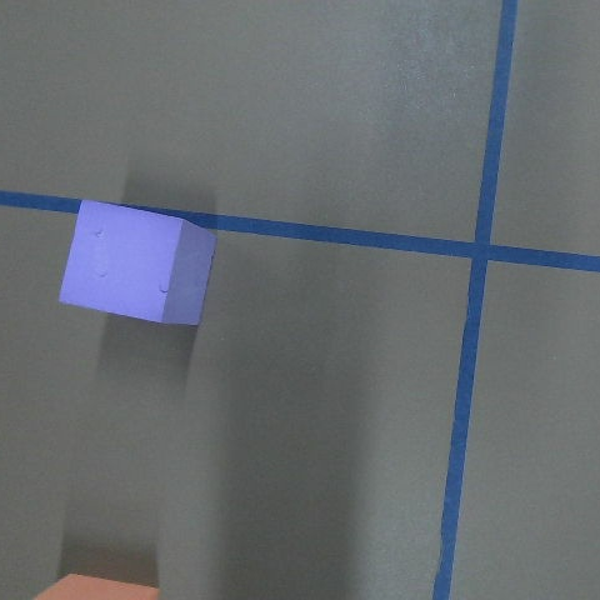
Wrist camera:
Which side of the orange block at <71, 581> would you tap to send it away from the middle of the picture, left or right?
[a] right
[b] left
a
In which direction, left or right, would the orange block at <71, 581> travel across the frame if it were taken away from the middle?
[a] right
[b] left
b
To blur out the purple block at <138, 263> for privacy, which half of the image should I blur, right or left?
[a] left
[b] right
a
